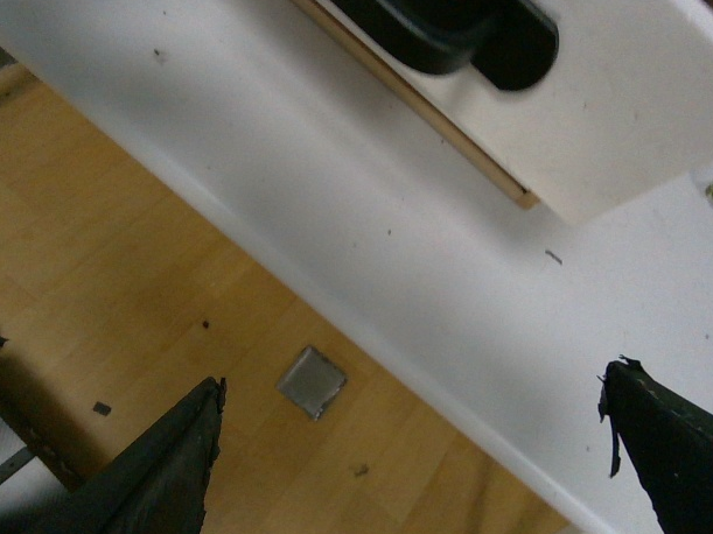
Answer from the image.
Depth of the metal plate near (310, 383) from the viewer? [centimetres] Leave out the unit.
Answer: 105
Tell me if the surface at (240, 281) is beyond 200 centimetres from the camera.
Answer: No.
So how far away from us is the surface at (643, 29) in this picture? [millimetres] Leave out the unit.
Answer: 126
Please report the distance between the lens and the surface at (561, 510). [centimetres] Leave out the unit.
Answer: 28
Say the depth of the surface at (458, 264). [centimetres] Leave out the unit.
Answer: 31
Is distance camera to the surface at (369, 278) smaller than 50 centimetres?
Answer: Yes.
